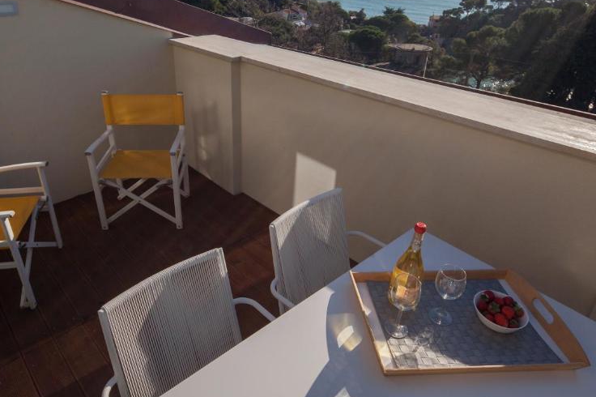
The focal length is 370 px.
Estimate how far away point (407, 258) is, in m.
1.193
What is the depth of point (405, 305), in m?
1.108
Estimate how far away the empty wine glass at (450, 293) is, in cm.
117.7
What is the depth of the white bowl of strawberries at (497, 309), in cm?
113.7
